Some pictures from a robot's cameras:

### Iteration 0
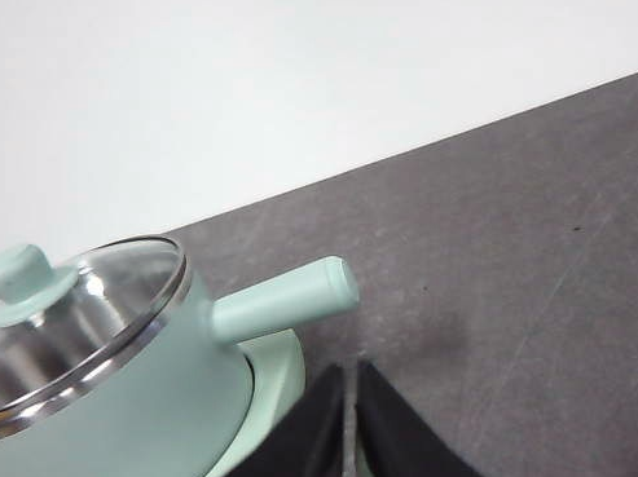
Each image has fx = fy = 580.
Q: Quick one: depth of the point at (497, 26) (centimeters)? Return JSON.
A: {"estimate_cm": 66.7}
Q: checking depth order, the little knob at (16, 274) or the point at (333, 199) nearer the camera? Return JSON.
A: {"estimate": "little knob at (16, 274)"}
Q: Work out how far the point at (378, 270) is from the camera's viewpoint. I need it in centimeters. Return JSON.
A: {"estimate_cm": 52.4}

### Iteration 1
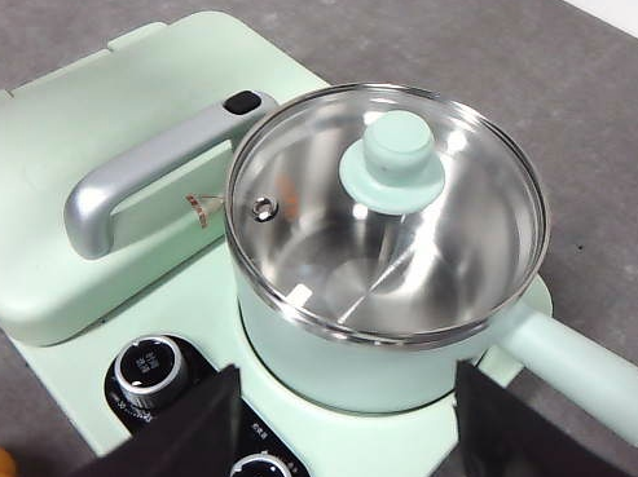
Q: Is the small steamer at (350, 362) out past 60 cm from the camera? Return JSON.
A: {"estimate": false}
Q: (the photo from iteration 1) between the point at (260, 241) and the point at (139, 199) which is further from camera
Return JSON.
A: {"estimate": "point at (139, 199)"}
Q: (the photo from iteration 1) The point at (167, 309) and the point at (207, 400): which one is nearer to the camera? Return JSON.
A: {"estimate": "point at (207, 400)"}
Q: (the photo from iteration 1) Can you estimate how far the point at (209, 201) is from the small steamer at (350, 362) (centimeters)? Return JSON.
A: {"estimate_cm": 14.7}
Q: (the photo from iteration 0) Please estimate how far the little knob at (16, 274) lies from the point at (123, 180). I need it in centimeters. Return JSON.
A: {"estimate_cm": 56.0}
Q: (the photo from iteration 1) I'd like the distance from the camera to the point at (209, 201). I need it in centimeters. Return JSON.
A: {"estimate_cm": 35.5}
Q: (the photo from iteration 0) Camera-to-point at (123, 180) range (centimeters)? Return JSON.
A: {"estimate_cm": 83.8}
